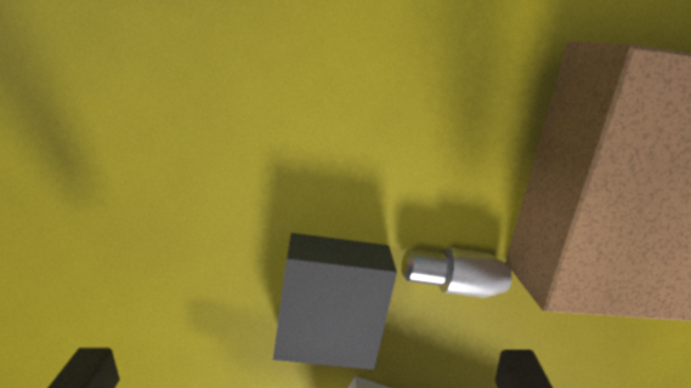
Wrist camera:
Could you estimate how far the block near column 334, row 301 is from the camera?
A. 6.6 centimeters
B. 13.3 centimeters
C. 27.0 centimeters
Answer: B. 13.3 centimeters
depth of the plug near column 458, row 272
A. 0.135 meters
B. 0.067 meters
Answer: A. 0.135 meters
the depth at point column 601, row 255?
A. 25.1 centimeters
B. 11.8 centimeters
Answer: B. 11.8 centimeters
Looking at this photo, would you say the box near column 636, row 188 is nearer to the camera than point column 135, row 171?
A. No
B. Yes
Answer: B. Yes
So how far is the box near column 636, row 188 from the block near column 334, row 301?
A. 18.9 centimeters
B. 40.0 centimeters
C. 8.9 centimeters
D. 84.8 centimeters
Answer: C. 8.9 centimeters
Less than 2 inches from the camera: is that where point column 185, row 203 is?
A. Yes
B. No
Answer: B. No
